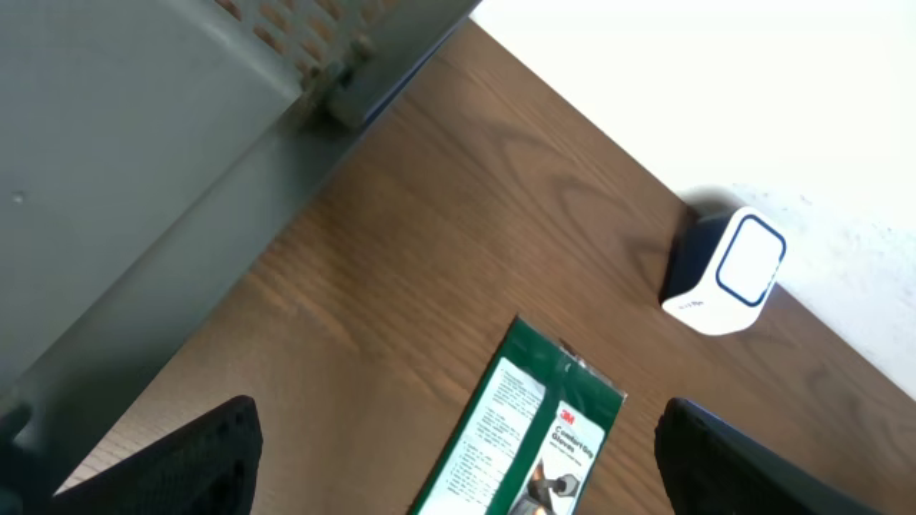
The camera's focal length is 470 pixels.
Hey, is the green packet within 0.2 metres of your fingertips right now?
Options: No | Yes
No
